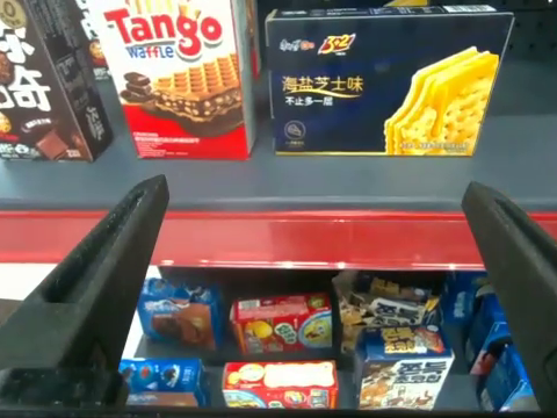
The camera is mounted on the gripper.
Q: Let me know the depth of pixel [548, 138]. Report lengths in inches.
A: 12.8 in
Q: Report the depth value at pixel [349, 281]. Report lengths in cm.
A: 55.3 cm
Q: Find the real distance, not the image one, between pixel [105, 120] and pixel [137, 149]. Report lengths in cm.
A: 4.8 cm
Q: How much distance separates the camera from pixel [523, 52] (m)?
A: 0.472 m
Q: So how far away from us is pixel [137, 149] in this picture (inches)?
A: 12.7 in
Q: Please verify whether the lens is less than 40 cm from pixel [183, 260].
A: Yes
